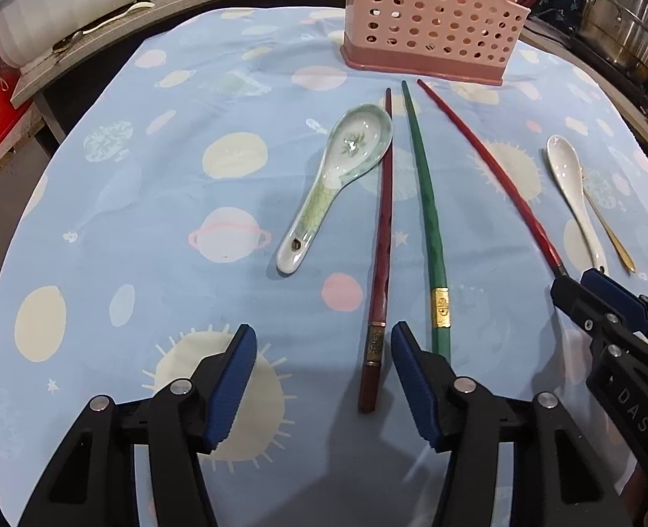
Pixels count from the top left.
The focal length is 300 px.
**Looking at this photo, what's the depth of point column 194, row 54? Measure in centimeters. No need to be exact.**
Approximately 26 cm

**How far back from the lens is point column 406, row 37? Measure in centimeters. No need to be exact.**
Approximately 21 cm

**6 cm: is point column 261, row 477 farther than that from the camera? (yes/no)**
Yes

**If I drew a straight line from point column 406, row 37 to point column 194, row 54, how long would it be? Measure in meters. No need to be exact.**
Approximately 0.23 m

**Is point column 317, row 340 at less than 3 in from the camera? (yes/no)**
No

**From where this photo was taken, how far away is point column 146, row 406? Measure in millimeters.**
Approximately 70 mm

